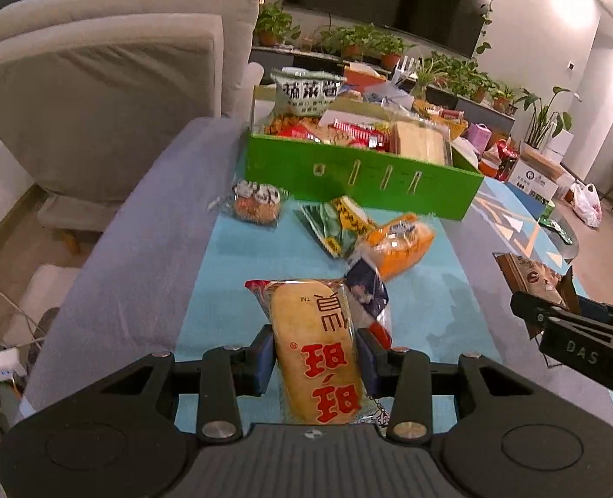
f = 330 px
farther target (point (458,117), point (64,362)) = Point (458,117)
point (217,189) camera range = 30.1 cm
point (549,137) observed depth = 207.6 cm
true distance point (217,189) to point (284,325) = 21.1 cm
point (284,325) depth from viewpoint = 12.4 cm
camera-to-point (379,204) distance = 33.0 cm
